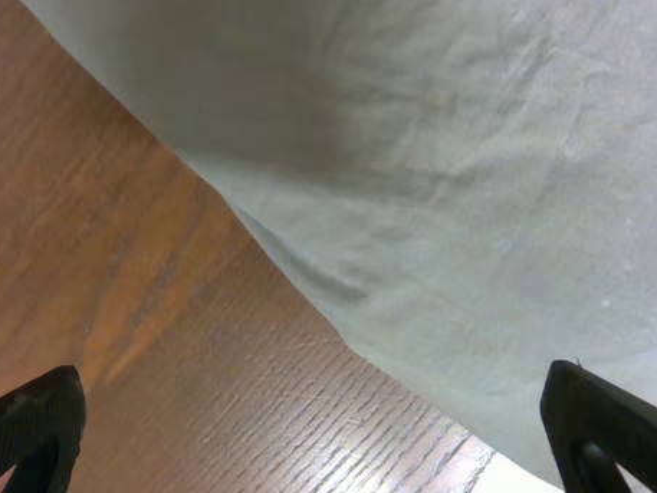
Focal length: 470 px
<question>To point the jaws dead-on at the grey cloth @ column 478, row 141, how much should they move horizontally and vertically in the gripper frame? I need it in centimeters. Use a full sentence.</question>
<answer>Aligning the claw with the grey cloth @ column 478, row 141 in the gripper's own frame takes 6.6 centimeters right and 2.7 centimeters up.</answer>
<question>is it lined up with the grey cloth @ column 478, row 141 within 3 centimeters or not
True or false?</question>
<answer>false</answer>
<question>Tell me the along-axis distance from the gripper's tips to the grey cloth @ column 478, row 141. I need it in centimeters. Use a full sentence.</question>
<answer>In the pointing direction, the distance still to close between the jaws and the grey cloth @ column 478, row 141 is 11.2 centimeters.</answer>
